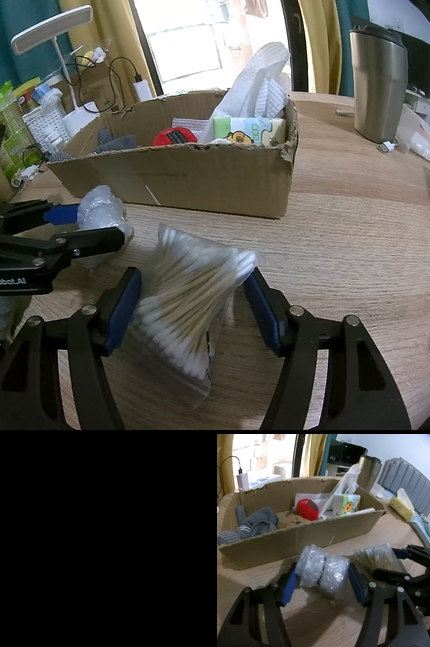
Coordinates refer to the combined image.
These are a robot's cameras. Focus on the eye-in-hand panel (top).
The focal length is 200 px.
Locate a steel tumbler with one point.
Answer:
(377,81)

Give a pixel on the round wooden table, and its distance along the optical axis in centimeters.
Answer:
(360, 247), 12.6 centimeters

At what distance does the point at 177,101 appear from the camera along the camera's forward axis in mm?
219

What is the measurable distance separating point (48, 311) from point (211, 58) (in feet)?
8.30

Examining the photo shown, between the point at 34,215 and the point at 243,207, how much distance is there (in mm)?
187

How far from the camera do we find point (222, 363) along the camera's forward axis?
3.72 inches

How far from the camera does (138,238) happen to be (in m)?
0.17

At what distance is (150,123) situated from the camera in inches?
9.72

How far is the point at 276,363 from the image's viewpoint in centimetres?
9.0

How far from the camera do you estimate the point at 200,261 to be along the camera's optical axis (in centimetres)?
10.7

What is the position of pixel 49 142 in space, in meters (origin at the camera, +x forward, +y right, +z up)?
(0.333, -0.372, 0.169)

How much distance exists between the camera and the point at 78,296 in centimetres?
13.3

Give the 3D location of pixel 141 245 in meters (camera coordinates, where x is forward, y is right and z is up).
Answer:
(0.161, -0.061, -0.026)

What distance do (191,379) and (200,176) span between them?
129 mm

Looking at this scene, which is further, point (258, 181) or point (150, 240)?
point (150, 240)

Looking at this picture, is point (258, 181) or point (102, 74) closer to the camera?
point (258, 181)

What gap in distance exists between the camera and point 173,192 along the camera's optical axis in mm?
161

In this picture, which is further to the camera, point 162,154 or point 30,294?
point 162,154

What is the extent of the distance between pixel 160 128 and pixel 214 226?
169 millimetres

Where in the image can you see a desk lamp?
(52, 34)
